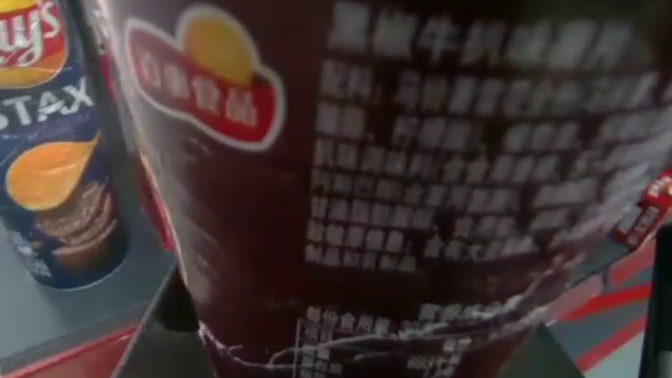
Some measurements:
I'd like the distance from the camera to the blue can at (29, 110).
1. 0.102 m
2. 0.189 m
2
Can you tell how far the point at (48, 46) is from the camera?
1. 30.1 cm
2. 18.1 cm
2
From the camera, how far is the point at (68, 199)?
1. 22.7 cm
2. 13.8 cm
1
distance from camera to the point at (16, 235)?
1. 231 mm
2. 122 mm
1
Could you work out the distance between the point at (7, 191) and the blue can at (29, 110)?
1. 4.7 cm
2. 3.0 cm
1
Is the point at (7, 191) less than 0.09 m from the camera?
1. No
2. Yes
1
